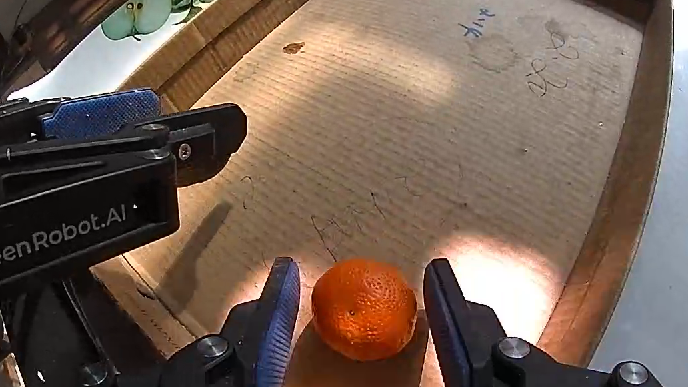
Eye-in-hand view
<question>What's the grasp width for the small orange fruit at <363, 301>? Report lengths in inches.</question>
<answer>About 1.2 inches.</answer>
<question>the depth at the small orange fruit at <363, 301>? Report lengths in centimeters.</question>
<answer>Maybe 10.9 centimeters.</answer>
